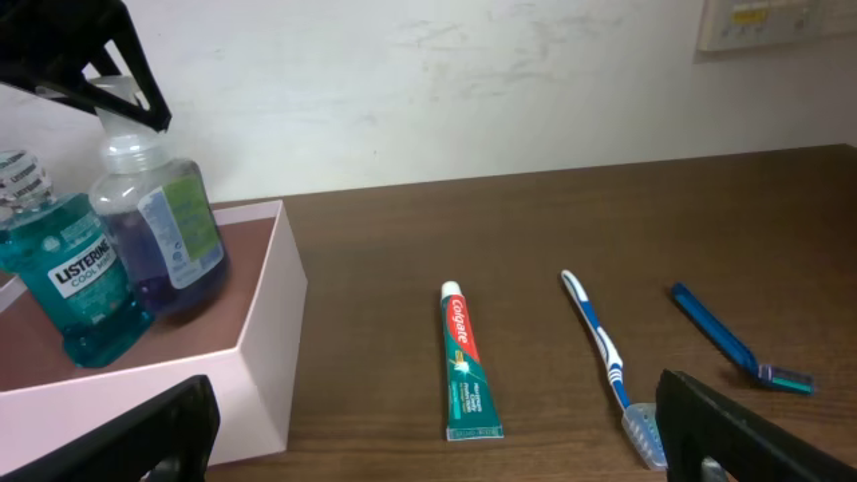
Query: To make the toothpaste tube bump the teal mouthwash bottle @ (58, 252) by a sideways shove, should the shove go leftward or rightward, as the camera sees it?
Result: leftward
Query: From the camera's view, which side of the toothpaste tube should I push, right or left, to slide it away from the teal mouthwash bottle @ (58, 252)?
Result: left
